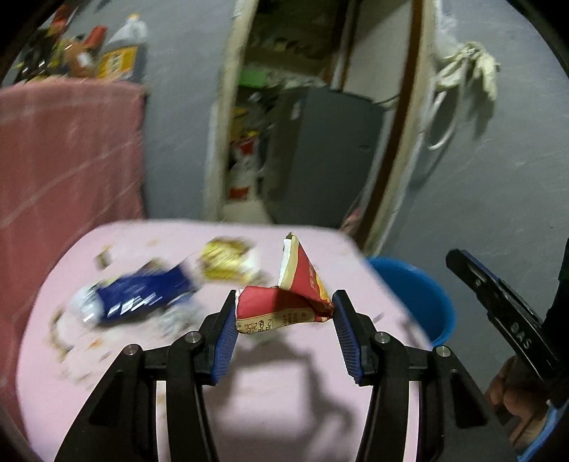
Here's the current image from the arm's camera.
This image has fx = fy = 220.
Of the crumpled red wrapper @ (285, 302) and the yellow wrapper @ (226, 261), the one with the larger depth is the yellow wrapper.
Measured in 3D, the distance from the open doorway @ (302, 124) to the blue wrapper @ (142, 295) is 99.5 centimetres.
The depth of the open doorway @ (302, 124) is 93.3 centimetres.
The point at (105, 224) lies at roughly 33.6 centimetres from the camera.
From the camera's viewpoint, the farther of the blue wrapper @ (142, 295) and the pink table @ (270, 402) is the blue wrapper.
